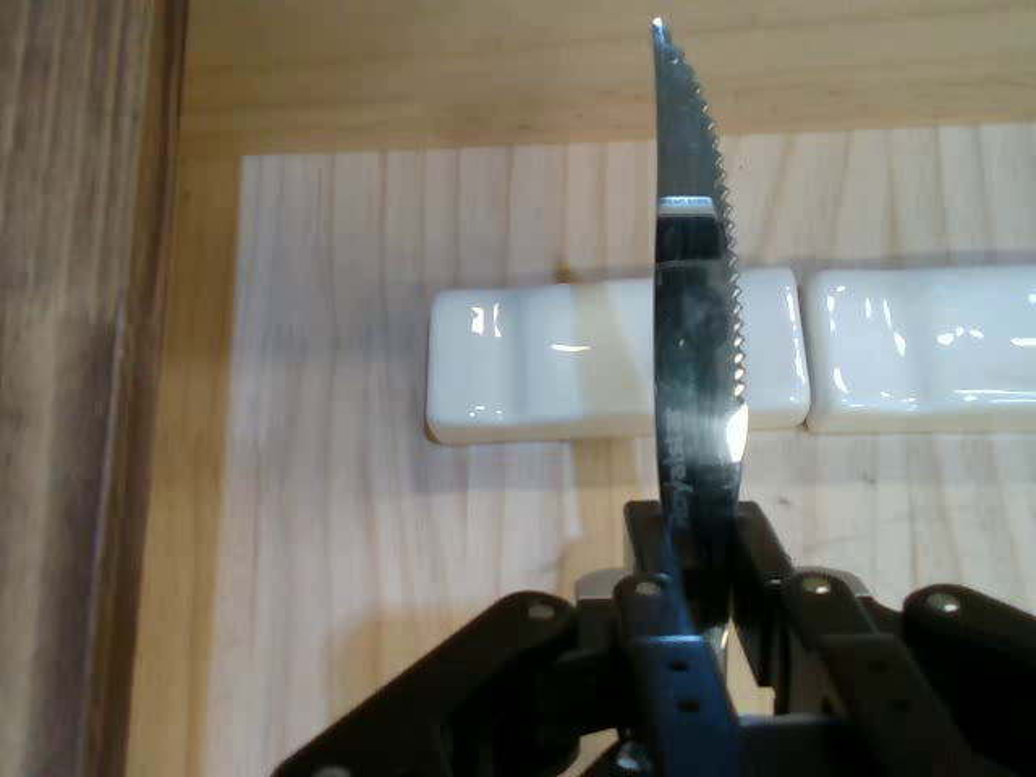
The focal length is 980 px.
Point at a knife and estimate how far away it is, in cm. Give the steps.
Position in the image: (700, 360)
Endpoints: (655, 300), (737, 296)
Span in the image = √((737 - 655)² + (300 - 296)²) = 82 px
Real span ≈ 1.4 cm
Depth = focal length × real span / span in the image = 980 × 1.4 / 82 = 16.7 cm
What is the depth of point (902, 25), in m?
0.249
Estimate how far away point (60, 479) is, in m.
0.188
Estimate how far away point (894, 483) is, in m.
0.282
